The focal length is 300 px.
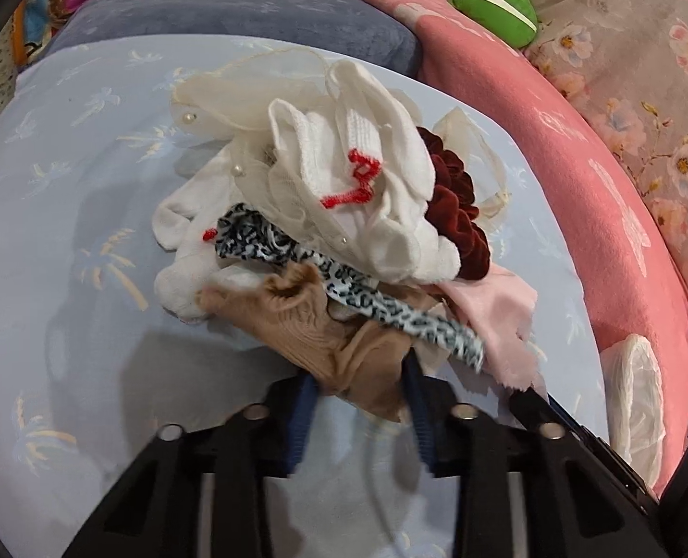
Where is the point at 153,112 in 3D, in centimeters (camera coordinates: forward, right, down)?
(15.0, -13.5, -11.5)

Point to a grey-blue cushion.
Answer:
(241, 10)

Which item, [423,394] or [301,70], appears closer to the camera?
[423,394]

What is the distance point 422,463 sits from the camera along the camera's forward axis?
121 mm

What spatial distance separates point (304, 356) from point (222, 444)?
0.042m

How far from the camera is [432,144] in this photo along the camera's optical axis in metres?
0.138

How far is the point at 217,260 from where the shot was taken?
110 millimetres

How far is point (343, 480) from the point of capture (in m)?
0.108

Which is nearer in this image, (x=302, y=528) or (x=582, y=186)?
(x=302, y=528)

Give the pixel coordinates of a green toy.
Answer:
[495,1]

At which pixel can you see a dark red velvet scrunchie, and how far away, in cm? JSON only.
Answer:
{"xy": [457, 217], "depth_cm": 11.9}

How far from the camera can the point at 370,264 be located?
101 millimetres

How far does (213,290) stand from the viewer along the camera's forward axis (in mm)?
95

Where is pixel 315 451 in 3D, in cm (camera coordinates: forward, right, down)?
(11.0, -1.3, 7.3)

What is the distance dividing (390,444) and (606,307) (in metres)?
0.414

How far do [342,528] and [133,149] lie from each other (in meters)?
0.233

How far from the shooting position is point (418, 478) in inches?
4.62

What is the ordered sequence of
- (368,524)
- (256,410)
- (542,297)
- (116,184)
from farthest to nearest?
(542,297) > (116,184) > (368,524) > (256,410)

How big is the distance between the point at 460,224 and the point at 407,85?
24.9 centimetres

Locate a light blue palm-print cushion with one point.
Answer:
[43, 265]

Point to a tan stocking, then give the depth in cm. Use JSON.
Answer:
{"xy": [350, 346], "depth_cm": 10.2}

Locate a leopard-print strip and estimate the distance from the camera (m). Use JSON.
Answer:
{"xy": [356, 298], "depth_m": 0.106}

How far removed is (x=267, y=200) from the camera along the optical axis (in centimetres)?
9.9
